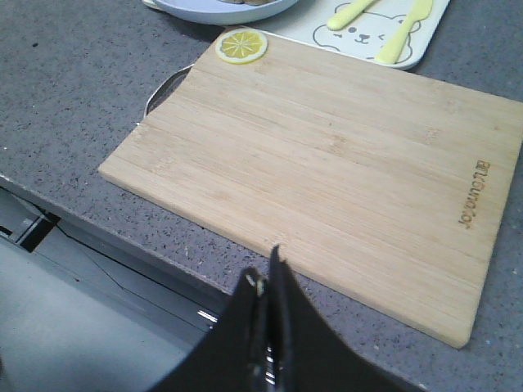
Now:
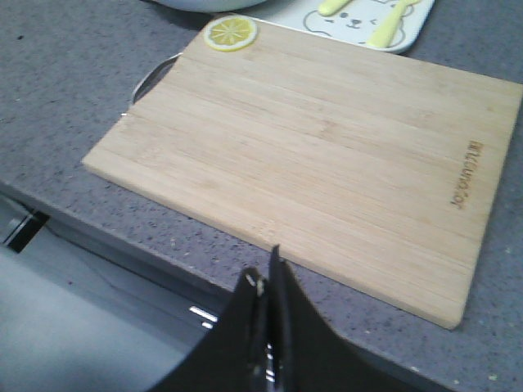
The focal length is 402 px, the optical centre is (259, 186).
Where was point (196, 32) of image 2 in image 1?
[208, 44]
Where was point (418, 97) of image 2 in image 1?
[428, 114]
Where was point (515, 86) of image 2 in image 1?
[520, 105]
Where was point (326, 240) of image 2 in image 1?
[335, 255]
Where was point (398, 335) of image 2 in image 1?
[404, 351]
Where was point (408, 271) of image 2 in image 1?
[415, 288]
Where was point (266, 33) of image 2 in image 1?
[276, 46]
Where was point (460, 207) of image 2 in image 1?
[468, 226]
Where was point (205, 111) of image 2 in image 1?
[218, 123]
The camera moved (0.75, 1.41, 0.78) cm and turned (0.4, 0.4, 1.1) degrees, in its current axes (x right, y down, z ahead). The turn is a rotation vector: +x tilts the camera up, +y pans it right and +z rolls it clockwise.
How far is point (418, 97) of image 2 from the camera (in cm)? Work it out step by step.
Same point in image 1: (428, 114)
Lens distortion: small
With the camera's turn undone = (428, 114) rotated by (-0.4, -0.4, -1.1) degrees = (423, 114)
Parallax in y = 114 - 97 = 17 px
Pixels from centre = 114 - 186 = -72 px
Depth = (focal length · move down - pixels from centre · move ahead) / parallax = (402 · 1.41 - (-72) · 0.78) / 17 = (566.82 - (-56.16)) / 17 = 622.98 / 17 = 36.6 cm
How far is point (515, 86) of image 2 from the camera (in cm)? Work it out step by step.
Same point in image 1: (520, 105)
Lens distortion: small
With the camera's turn undone = (520, 105) rotated by (-0.4, -0.4, -1.1) degrees = (514, 103)
Parallax in y = 103 - 86 = 17 px
Pixels from centre = 103 - 186 = -83 px
Depth = (focal length · move down - pixels from centre · move ahead) / parallax = (402 · 1.41 - (-83) · 0.78) / 17 = (566.82 - (-64.74)) / 17 = 631.56 / 17 = 37.2 cm
